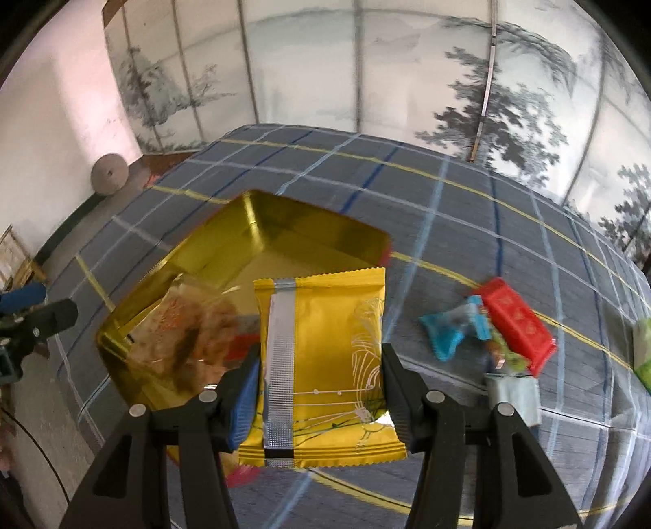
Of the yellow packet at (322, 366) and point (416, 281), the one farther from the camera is point (416, 281).
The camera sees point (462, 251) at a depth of 26.1 cm.
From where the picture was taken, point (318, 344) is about 10.8 cm away.
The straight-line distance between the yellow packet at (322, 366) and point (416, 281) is 17.0 cm.
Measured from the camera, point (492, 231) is 28.3 cm away.
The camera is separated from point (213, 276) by 25.1 cm.
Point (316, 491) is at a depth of 12.9 cm.
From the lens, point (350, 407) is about 9.1 cm away.
